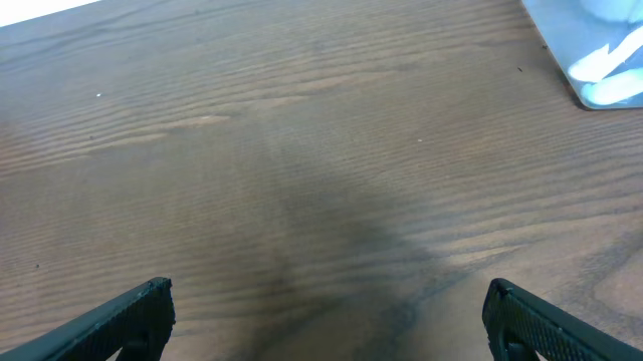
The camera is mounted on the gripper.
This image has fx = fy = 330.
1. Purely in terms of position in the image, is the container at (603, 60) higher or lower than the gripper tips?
Higher
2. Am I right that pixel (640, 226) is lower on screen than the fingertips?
No
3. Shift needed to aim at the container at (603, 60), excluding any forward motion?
Right by 8 inches; up by 2 inches
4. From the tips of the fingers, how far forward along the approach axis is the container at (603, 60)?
Approx. 7 inches
